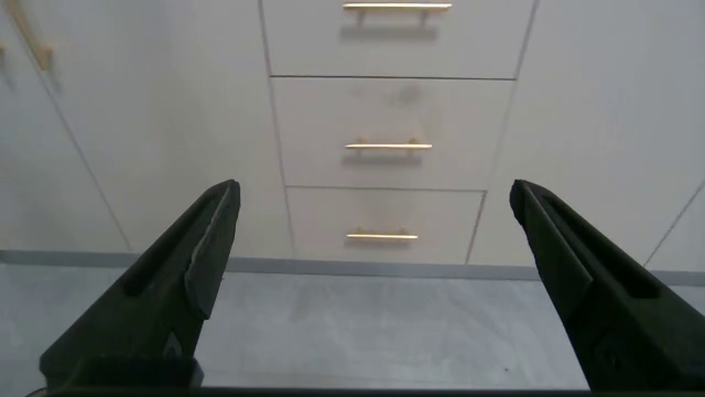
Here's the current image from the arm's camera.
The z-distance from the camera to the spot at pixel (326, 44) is 20.6 inches.
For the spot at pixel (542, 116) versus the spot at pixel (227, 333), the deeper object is the spot at pixel (227, 333).
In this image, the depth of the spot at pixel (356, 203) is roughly 27.2 inches.
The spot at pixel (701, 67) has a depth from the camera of 20.6 inches.
